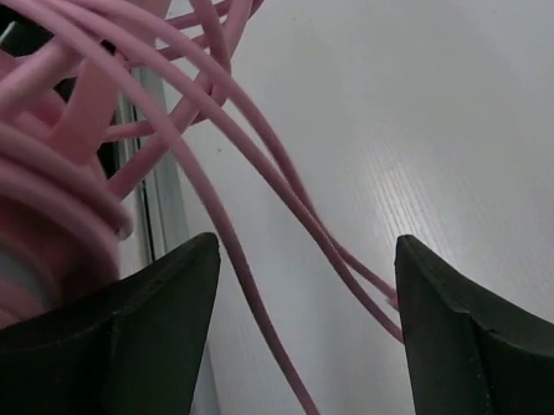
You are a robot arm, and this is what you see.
farther from camera: the point at column 506, row 282 or the point at column 349, row 63? Format: JSON
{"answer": "point at column 349, row 63"}

Which is the far one, the point at column 227, row 379 or the point at column 49, row 347? Format: JSON
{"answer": "point at column 227, row 379"}

From the camera, how far is the point at column 76, row 346 in centimeters? Format: JSON
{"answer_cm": 7.1}

When you look at this picture and think about how far things are from the camera, which would you say is nearer, the point at column 280, row 394 or the point at column 188, row 236? Format: JSON
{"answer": "point at column 280, row 394"}

